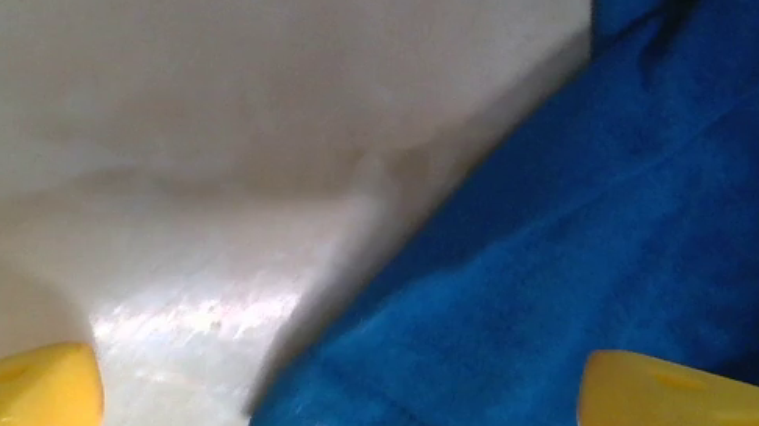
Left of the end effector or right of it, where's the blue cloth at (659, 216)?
right
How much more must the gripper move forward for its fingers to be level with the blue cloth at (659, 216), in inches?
2 inches
